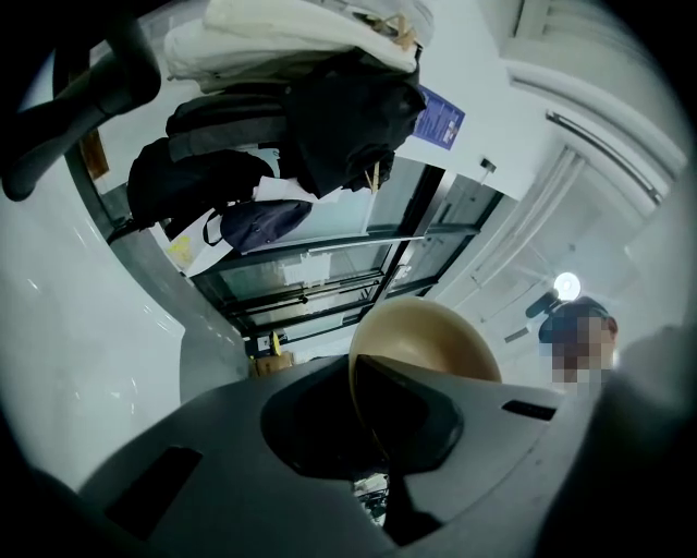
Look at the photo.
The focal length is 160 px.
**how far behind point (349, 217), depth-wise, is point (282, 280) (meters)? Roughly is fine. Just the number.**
0.3

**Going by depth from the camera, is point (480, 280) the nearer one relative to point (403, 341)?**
No

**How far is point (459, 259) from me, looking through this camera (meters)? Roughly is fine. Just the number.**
3.3

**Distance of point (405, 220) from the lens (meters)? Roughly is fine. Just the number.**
2.0

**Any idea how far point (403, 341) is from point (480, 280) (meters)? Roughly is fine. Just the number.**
4.1

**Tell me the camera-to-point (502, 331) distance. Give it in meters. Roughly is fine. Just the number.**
2.8

